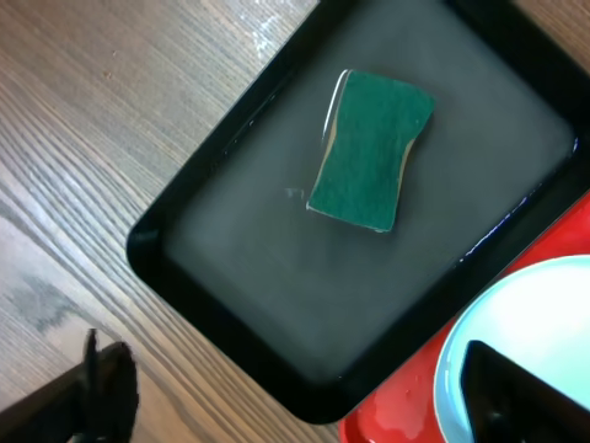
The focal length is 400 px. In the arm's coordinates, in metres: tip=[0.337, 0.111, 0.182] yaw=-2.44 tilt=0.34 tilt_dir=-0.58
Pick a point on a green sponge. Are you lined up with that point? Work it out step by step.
Green sponge: at (369, 147)
Going straight down, the gripper lands at: (324, 235)
Error right in the image ≈ 0.027 m
Error up in the image ≈ 0.060 m
Image right, in the arm's axes = (cos(yaw), sin(yaw)) = (cos(-2.44), sin(-2.44)) = (-0.764, -0.645)
Image up, in the arm's axes = (-sin(yaw), cos(yaw)) = (0.645, -0.764)
Move = error right * image right + error up * image up = 0.027 * (-0.764, -0.645) + 0.060 * (0.645, -0.764) = (0.018, -0.063) m
Goal = tip + move = (0.337, 0.111) + (0.018, -0.063) = (0.355, 0.048) m
Length of the move = sqrt(0.018^2 + (-0.063)^2) = 0.066 m
Lined up (within 0.02 m)? 0.066 >= 0.02, so no
